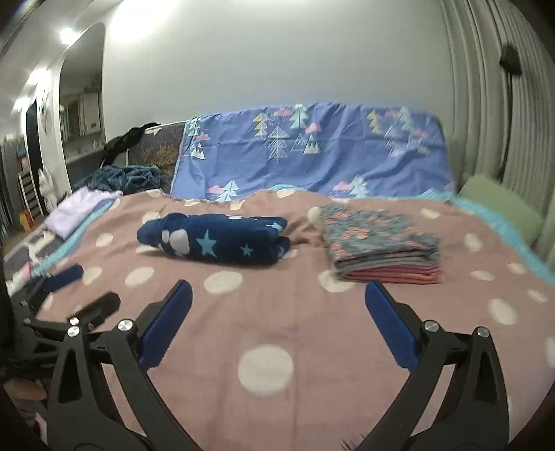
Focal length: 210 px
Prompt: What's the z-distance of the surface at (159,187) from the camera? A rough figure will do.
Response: It's about 105 centimeters away.

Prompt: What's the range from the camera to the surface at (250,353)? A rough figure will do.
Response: It's about 24 centimeters away.

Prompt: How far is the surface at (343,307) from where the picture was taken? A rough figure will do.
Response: Maybe 29 centimeters.

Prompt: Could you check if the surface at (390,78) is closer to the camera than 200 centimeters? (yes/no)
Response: Yes

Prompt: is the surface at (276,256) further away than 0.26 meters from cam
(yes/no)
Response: Yes

